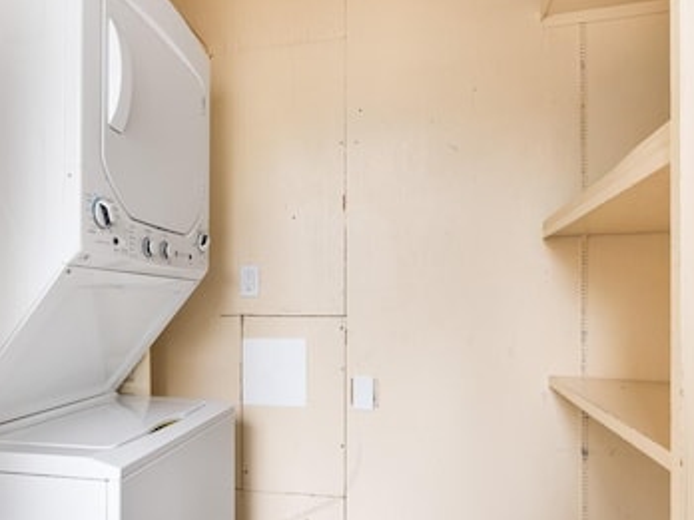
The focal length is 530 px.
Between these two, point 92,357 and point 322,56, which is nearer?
point 92,357

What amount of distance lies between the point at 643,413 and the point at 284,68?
1.59m

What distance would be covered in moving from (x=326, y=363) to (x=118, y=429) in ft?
2.75

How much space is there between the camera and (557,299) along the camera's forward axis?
179 cm

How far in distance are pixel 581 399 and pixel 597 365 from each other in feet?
1.32

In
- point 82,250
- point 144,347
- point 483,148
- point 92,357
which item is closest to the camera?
point 82,250

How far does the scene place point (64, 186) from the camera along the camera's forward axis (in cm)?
98

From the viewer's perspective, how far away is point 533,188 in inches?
72.4

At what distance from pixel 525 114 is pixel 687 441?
1369mm

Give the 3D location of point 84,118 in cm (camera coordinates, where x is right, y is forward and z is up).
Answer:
(-51, 101, 27)

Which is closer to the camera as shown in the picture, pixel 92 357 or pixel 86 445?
pixel 86 445

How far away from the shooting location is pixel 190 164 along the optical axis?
4.85 feet

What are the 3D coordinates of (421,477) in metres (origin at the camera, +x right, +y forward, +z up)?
(0.25, 1.80, -0.76)

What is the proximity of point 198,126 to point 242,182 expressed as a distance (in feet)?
1.46

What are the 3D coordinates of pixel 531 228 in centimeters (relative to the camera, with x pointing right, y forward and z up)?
(60, 183, 9)

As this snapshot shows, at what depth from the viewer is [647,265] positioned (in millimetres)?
1755

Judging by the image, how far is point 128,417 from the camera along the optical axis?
133 centimetres

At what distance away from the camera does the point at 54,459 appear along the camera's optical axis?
94 cm

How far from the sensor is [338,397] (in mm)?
1865

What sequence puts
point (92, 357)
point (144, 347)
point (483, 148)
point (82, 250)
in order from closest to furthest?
1. point (82, 250)
2. point (92, 357)
3. point (144, 347)
4. point (483, 148)

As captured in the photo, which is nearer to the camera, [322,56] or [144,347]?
[144,347]

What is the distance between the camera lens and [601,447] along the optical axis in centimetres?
172

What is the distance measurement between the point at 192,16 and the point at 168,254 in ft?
3.99
